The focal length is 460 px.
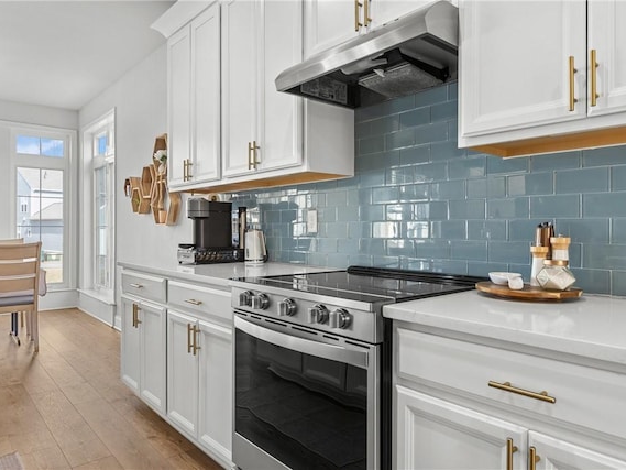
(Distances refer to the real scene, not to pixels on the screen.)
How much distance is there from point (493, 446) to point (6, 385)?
354cm

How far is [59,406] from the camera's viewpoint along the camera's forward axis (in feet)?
9.73

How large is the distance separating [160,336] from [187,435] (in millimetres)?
549

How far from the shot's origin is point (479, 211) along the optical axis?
1.74 meters

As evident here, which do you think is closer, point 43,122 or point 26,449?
point 26,449

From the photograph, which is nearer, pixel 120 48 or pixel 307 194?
pixel 307 194

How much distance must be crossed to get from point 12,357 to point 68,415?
1.70 metres

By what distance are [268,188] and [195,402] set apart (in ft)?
4.24

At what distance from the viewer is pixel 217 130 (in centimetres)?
263

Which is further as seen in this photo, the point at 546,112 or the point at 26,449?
the point at 26,449

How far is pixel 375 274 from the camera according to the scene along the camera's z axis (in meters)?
2.08

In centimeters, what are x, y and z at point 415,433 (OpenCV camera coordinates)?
(29, 55, 126)

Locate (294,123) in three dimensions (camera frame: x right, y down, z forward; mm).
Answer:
(-85, -510, 2094)

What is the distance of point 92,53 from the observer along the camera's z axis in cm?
453

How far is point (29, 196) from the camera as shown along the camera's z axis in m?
6.37

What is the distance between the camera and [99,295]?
5.89 m

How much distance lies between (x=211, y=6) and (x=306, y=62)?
1209 millimetres

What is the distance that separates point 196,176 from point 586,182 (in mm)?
2139

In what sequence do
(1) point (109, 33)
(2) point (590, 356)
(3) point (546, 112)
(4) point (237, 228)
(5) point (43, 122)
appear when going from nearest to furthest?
(2) point (590, 356), (3) point (546, 112), (4) point (237, 228), (1) point (109, 33), (5) point (43, 122)

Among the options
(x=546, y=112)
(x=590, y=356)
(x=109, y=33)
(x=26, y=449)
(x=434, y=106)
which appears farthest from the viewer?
(x=109, y=33)

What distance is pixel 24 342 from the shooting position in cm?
460

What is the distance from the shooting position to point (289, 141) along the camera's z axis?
2.12 metres

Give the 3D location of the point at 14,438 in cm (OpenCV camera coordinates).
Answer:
(-162, 111, 253)
